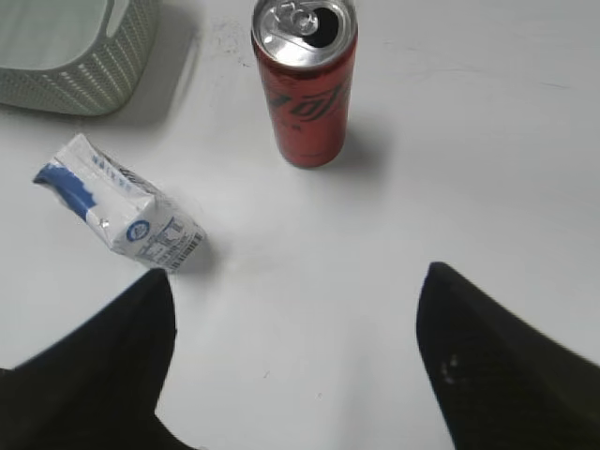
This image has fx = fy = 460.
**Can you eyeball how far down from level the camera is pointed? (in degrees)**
77 degrees

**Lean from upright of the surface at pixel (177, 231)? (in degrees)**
0 degrees

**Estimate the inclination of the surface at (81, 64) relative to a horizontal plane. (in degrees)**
86 degrees

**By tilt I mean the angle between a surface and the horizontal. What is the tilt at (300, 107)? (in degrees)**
90 degrees

